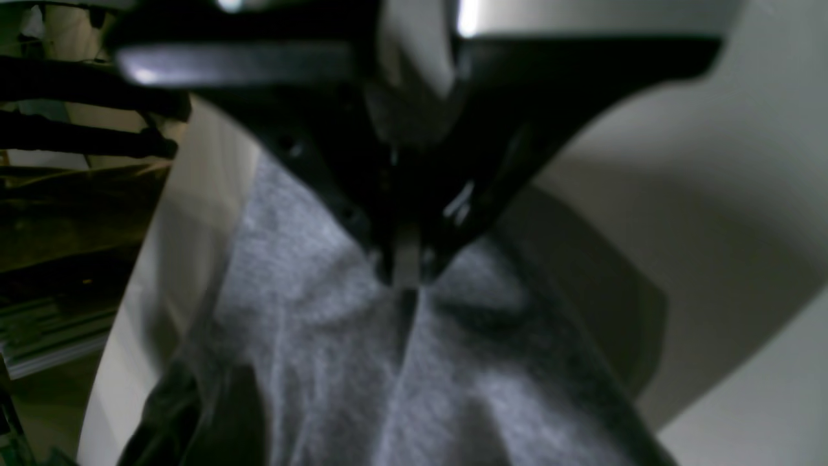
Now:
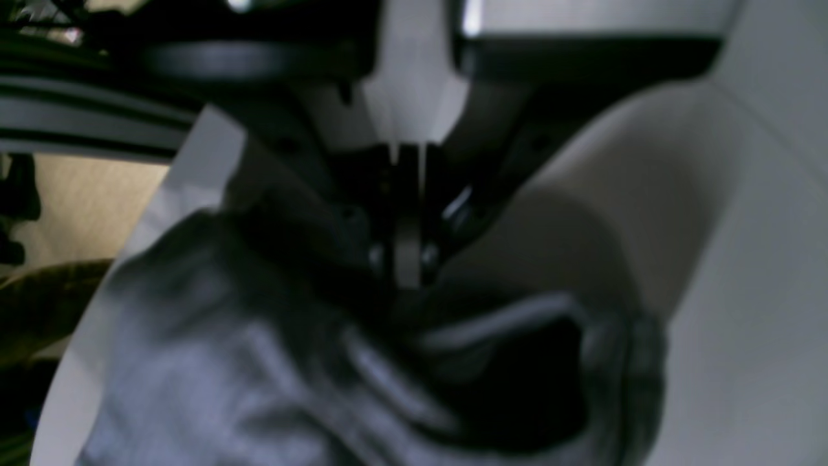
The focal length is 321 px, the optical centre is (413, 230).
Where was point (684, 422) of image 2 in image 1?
out of view
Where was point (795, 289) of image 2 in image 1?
out of view
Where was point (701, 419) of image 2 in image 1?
out of view
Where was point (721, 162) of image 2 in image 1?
out of view
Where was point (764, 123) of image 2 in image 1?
out of view
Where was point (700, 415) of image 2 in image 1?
out of view
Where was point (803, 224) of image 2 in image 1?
out of view
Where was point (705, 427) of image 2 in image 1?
out of view
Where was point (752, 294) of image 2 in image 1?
out of view
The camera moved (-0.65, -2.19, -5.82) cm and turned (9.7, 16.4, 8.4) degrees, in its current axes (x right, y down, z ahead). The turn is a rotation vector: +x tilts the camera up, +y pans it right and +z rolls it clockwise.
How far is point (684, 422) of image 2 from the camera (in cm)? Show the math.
In image 1: out of view, so can't triangulate
Depth ≈ 14.1 cm
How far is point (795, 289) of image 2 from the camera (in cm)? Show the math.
In image 1: out of view, so can't triangulate
Depth ≈ 12.9 cm
